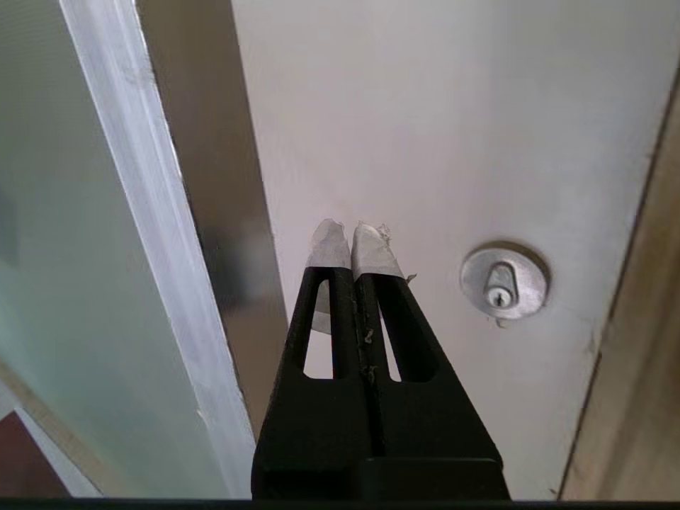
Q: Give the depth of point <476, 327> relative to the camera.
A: About 32.5 cm.
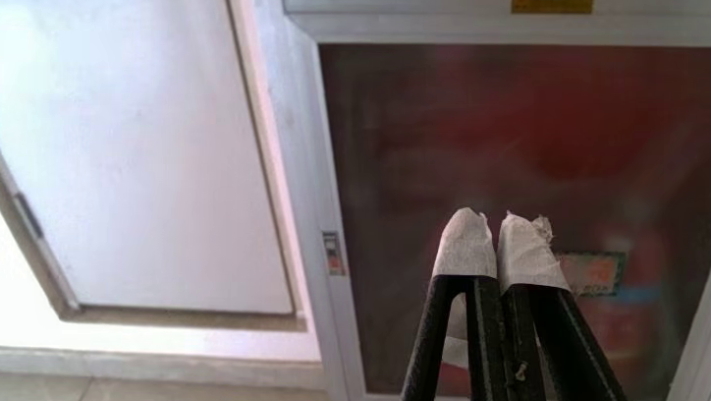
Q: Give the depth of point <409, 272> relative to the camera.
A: About 100.2 cm.
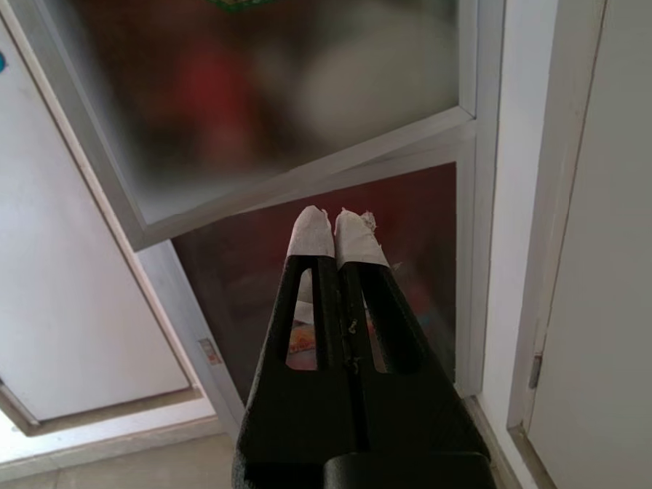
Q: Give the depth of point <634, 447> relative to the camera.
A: About 73.7 cm.
